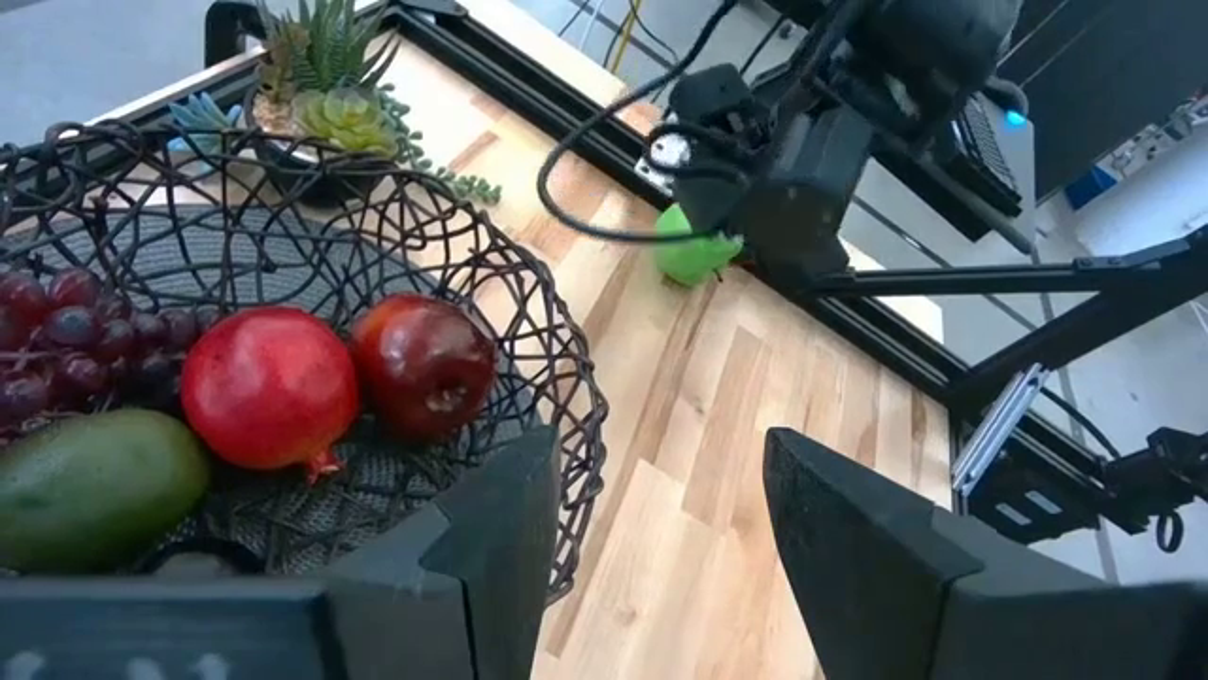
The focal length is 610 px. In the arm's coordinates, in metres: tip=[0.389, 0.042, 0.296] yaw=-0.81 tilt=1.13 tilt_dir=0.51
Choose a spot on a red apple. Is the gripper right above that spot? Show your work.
Red apple: pixel (425, 363)
Going straight down, the gripper lands: below the picture
Gap right in the picture ≈ -0.026 m
Gap up in the picture ≈ 0.151 m
Picture right, in the arm's axes = (cos(yaw), sin(yaw)) = (cos(-0.81), sin(-0.81)) = (0.689, -0.724)
Picture up, in the arm's axes = (-sin(yaw), cos(yaw)) = (0.724, 0.689)
Move = gap right × picture right + gap up × picture up = -0.026 × (0.689, -0.724) + 0.151 × (0.724, 0.689) = (0.091, 0.123) m
Target = tip + move = (0.389, 0.042) + (0.091, 0.123) = (0.480, 0.165) m
Length of the move = √(0.091² + 0.123²) = 0.153 m
Lined up (within 0.02 m)? 0.153 ≥ 0.02, so no
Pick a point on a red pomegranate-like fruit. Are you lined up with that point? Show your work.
Red pomegranate-like fruit: pixel (270, 386)
Going straight down, the gripper lands: below the picture
Gap right in the picture ≈ -0.091 m
Gap up in the picture ≈ 0.117 m
Picture right, in the arm's axes = (cos(yaw), sin(yaw)) = (cos(-0.81), sin(-0.81)) = (0.689, -0.724)
Picture up, in the arm's axes = (-sin(yaw), cos(yaw)) = (0.724, 0.689)
Move = gap right × picture right + gap up × picture up = -0.091 × (0.689, -0.724) + 0.117 × (0.724, 0.689) = (0.022, 0.146) m
Target = tip + move = (0.389, 0.042) + (0.022, 0.146) = (0.411, 0.188) m
Length of the move = √(0.022² + 0.146²) = 0.148 m
Lined up (within 0.02 m)? 0.148 ≥ 0.02, so no
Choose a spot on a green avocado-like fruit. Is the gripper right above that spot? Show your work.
Green avocado-like fruit: pixel (95, 480)
Going straight down, the gripper lands: below the picture
Gap right in the picture ≈ -0.140 m
Gap up in the picture ≈ 0.064 m
Picture right, in the arm's axes = (cos(yaw), sin(yaw)) = (cos(-0.81), sin(-0.81)) = (0.689, -0.724)
Picture up, in the arm's axes = (-sin(yaw), cos(yaw)) = (0.724, 0.689)
Move = gap right × picture right + gap up × picture up = -0.140 × (0.689, -0.724) + 0.064 × (0.724, 0.689) = (-0.050, 0.145) m
Target = tip + move = (0.389, 0.042) + (-0.050, 0.145) = (0.339, 0.187) m
Length of the move = √((-0.050)² + 0.145²) = 0.153 m
Lined up (within 0.02 m)? 0.153 ≥ 0.02, so no
